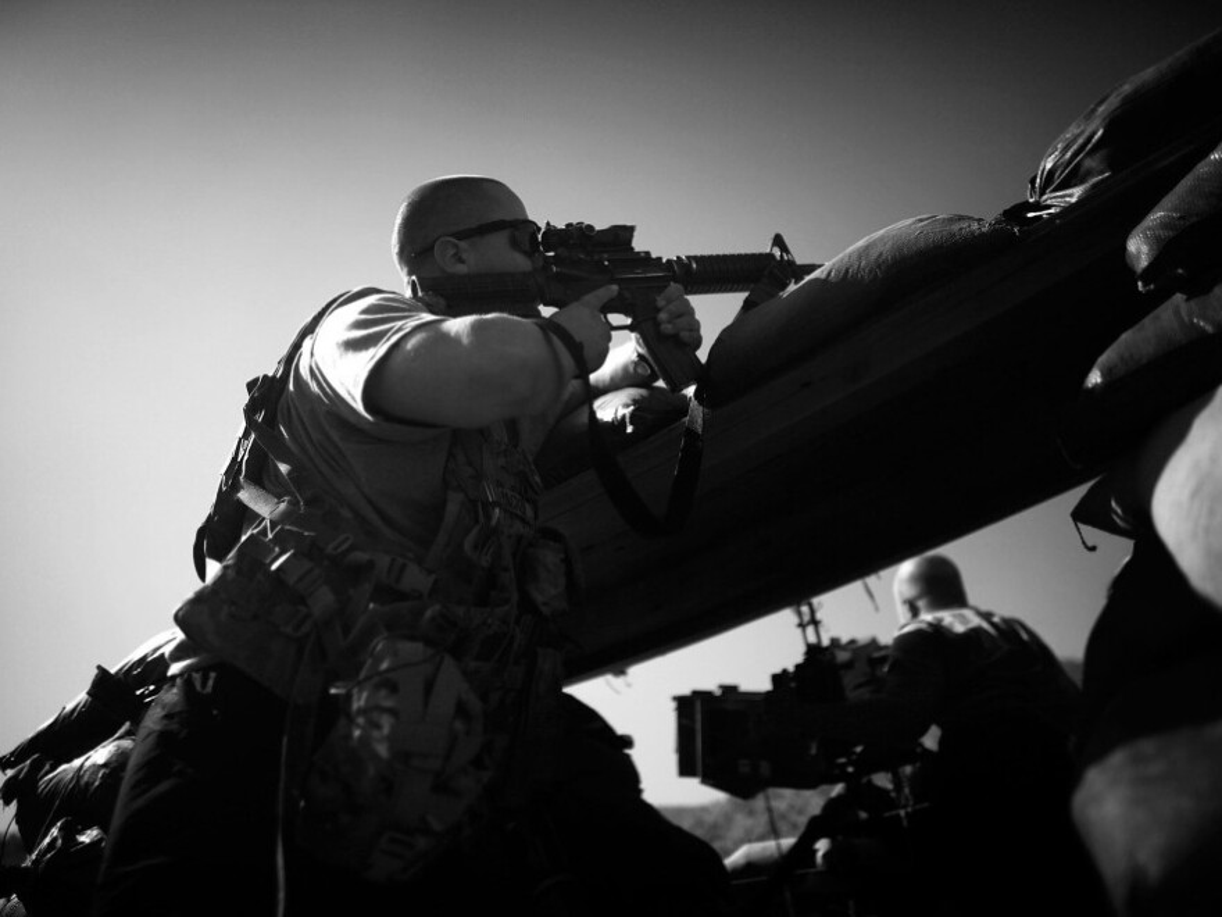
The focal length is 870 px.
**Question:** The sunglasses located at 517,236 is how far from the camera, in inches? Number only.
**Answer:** 51

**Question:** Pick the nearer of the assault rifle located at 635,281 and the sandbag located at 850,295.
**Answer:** sandbag

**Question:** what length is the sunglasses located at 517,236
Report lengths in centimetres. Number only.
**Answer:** 19

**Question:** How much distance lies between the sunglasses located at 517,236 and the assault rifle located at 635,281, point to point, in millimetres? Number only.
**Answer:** 203

